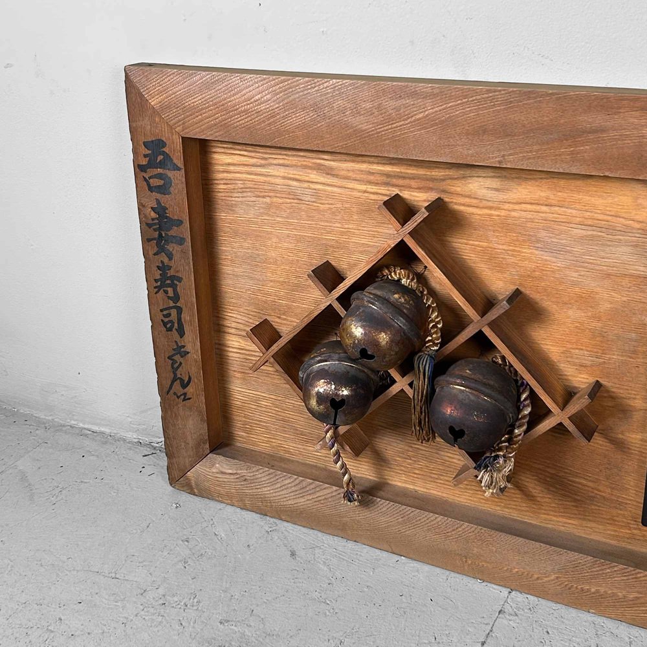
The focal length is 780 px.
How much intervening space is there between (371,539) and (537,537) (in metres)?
0.21

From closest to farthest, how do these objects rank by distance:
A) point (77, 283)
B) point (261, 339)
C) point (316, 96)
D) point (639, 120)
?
point (639, 120), point (316, 96), point (261, 339), point (77, 283)

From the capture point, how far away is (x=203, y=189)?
3.23 feet

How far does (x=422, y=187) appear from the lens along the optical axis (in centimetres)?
85

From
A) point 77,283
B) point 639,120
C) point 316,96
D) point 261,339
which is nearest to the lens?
point 639,120

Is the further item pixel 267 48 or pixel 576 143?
pixel 267 48

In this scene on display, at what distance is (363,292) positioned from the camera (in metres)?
0.85

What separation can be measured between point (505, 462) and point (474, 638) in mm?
196

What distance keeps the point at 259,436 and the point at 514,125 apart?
1.85ft

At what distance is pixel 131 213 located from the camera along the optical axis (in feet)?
3.54

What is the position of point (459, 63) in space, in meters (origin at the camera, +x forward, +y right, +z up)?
(0.81, 0.14, 0.27)

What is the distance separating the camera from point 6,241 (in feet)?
3.96

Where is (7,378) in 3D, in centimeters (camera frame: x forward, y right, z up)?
(132, -54, -9)

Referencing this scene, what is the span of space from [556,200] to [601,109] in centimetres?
11

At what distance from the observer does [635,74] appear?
74cm

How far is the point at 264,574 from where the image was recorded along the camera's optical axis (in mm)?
956

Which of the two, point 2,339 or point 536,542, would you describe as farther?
point 2,339

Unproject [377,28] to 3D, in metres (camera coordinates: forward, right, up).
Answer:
(0.83, 0.06, 0.32)

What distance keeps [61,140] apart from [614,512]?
86cm

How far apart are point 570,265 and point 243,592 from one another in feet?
1.75

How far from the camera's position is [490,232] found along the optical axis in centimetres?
84

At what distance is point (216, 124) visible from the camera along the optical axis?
2.98 ft

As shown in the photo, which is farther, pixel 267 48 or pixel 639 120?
pixel 267 48
